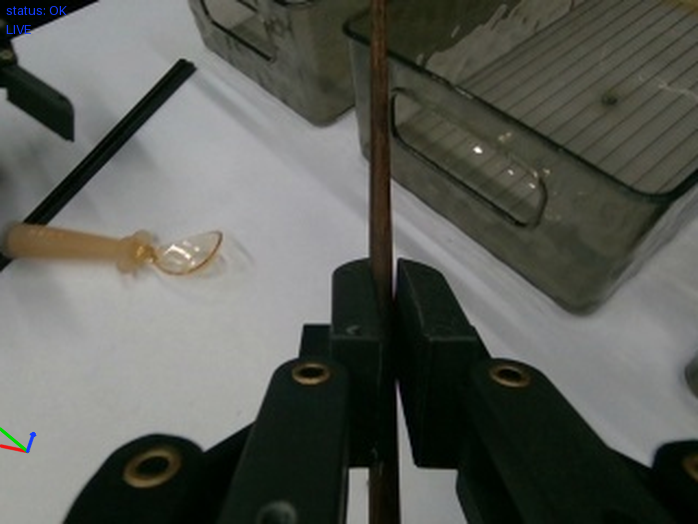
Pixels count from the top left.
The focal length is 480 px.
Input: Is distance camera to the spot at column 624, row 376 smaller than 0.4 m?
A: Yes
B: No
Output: A
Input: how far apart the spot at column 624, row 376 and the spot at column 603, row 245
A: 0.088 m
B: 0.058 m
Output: B
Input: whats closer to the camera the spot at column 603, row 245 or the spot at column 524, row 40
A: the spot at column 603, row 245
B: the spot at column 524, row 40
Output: A
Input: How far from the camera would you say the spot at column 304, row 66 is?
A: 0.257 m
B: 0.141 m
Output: A
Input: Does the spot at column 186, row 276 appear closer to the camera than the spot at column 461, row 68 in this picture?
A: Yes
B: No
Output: A
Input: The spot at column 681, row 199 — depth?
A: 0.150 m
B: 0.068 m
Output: A
